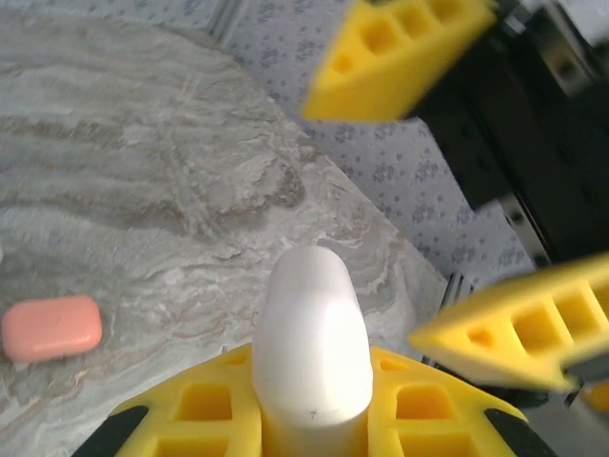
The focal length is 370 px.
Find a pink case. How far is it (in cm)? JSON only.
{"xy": [52, 327], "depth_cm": 26.3}
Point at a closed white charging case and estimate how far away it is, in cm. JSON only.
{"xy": [314, 343], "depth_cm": 6.1}
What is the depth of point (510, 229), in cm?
69.9
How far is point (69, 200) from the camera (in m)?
0.353
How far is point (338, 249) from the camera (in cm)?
56.5
